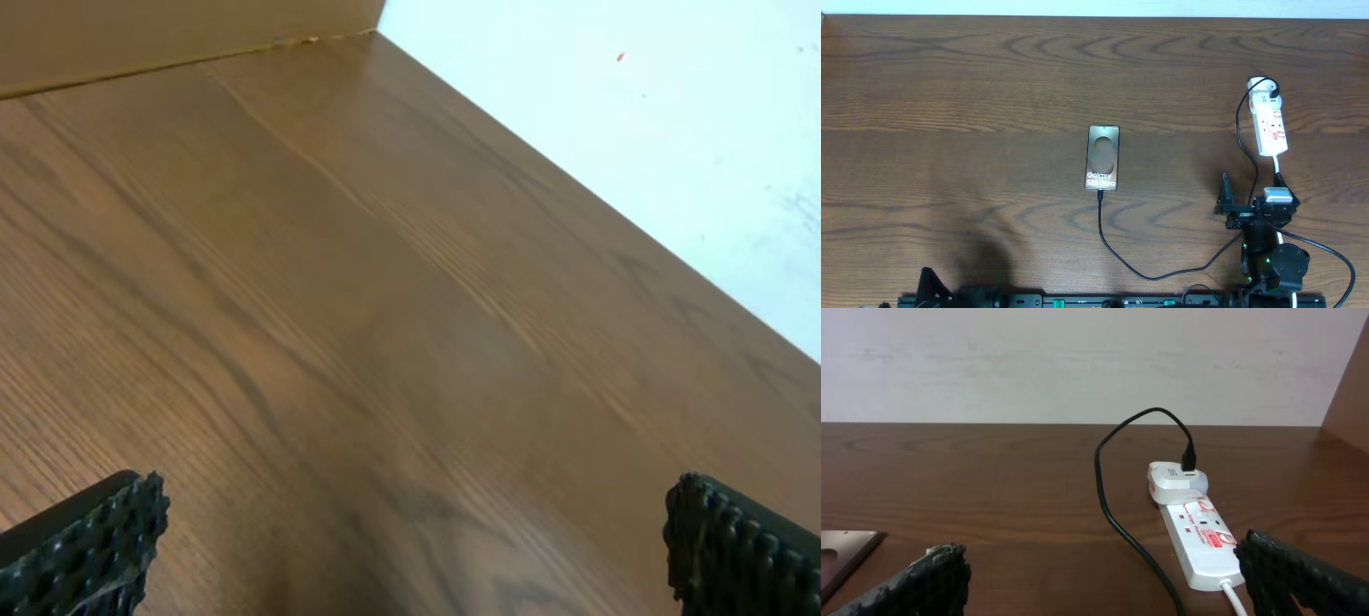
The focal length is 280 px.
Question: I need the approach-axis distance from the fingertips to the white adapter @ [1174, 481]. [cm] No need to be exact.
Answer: 23 cm

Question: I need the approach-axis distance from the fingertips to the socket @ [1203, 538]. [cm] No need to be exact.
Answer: 16 cm

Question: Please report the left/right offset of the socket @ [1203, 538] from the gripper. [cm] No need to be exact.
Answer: Right 12 cm

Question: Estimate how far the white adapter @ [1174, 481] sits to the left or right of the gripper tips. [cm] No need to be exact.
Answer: Right 10 cm

